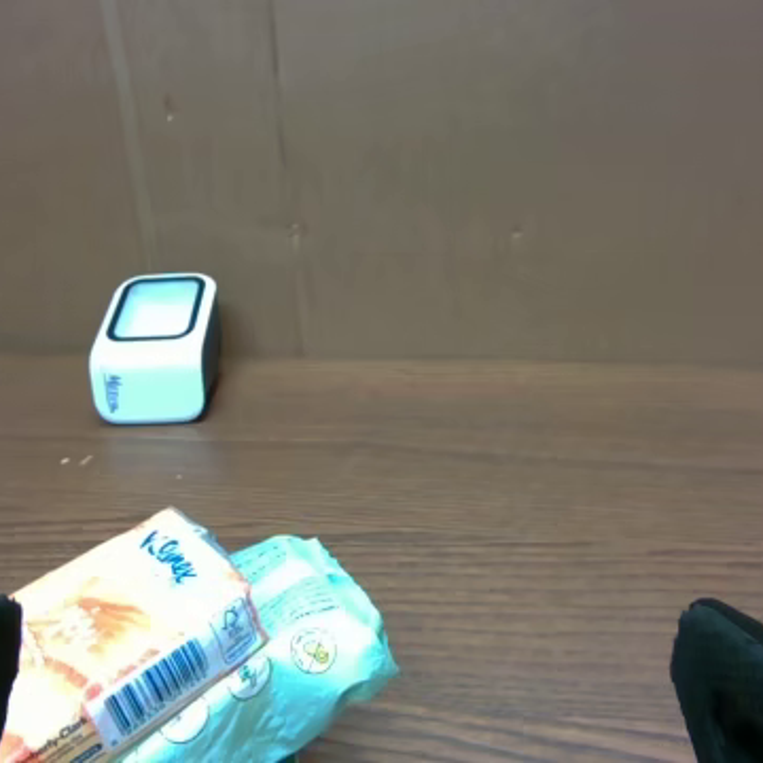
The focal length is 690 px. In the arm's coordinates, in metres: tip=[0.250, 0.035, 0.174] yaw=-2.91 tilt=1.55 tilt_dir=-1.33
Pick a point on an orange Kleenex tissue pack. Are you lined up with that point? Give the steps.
Orange Kleenex tissue pack: at (145, 628)
Going straight down, the gripper lands: below the image
Gap right in the image: about -0.057 m
Gap up in the image: about 0.061 m
Image right, in the arm's axes = (cos(yaw), sin(yaw)) = (cos(-2.91), sin(-2.91)) = (-0.973, -0.230)
Image up, in the arm's axes = (-sin(yaw), cos(yaw)) = (0.230, -0.973)
Move = gap right * image right + gap up * image up = -0.057 * (-0.973, -0.230) + 0.061 * (0.230, -0.973) = (0.069, -0.046) m
New position = tip + move = (0.250, 0.035) + (0.069, -0.046) = (0.319, -0.011) m
Length of the move = sqrt(0.069^2 + (-0.046)^2) = 0.083 m
Lined up (within 0.02 m)? 0.083 >= 0.02, so no
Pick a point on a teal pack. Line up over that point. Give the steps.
Teal pack: at (323, 666)
Going straight down, the gripper lands: below the image
Gap right in the image: about -0.012 m
Gap up in the image: about 0.064 m
Image right, in the arm's axes = (cos(yaw), sin(yaw)) = (cos(-2.91), sin(-2.91)) = (-0.973, -0.230)
Image up, in the arm's axes = (-sin(yaw), cos(yaw)) = (0.230, -0.973)
Move = gap right * image right + gap up * image up = -0.012 * (-0.973, -0.230) + 0.064 * (0.230, -0.973) = (0.026, -0.060) m
New position = tip + move = (0.250, 0.035) + (0.026, -0.060) = (0.276, -0.025) m
Length of the move = sqrt(0.026^2 + (-0.060)^2) = 0.065 m
Lined up before moving (within 0.02 m)? 0.065 >= 0.02, so no
